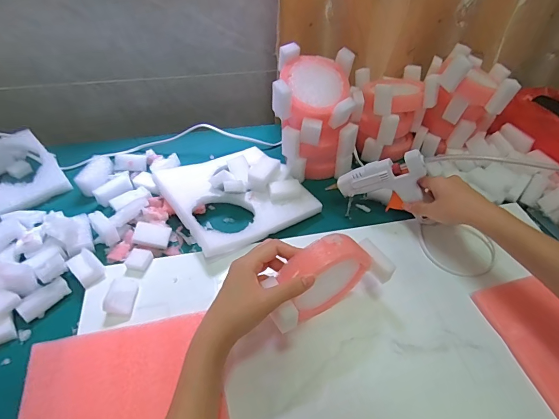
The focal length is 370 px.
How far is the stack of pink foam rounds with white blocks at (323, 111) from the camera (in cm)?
54.0
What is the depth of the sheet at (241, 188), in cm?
52.2
